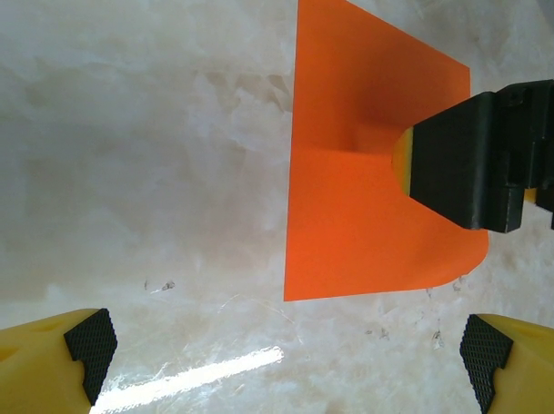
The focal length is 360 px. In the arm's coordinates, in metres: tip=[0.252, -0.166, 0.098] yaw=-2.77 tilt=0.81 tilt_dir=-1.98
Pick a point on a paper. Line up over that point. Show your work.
Paper: pixel (364, 197)
Where the gripper would land: (175, 285)
Gap right in the picture ~ 0.122 m
Gap up in the picture ~ 0.047 m
Picture right, in the arm's axes = (cos(yaw), sin(yaw)) = (cos(-2.77), sin(-2.77)) = (-0.932, -0.363)
Picture up, in the arm's axes = (-sin(yaw), cos(yaw)) = (0.363, -0.932)
Move = gap right * picture right + gap up * picture up = 0.122 * (-0.932, -0.363) + 0.047 * (0.363, -0.932) = (-0.097, -0.088) m
New position = tip + move = (0.252, -0.166) + (-0.097, -0.088) = (0.155, -0.254) m
Distance to move = sqrt((-0.097)**2 + (-0.088)**2) = 0.131 m
Lined up before the move (within 0.02 m)? 0.131 >= 0.02, so no
